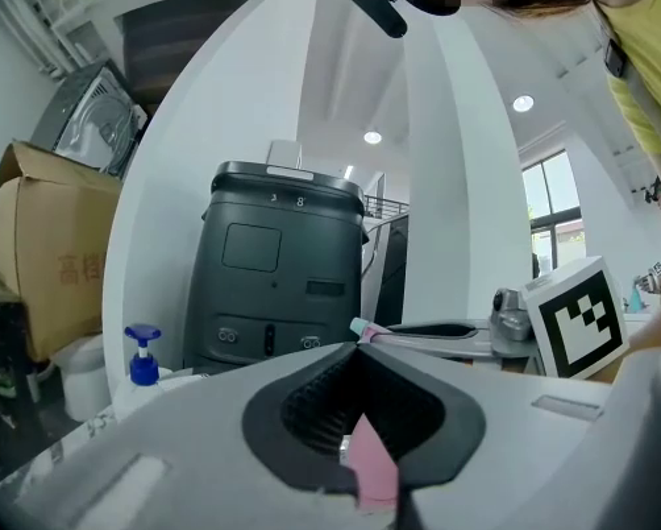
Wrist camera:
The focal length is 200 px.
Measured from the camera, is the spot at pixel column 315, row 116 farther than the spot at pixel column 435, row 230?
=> yes
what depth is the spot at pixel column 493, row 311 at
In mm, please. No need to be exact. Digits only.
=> 148
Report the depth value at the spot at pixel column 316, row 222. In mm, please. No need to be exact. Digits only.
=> 584
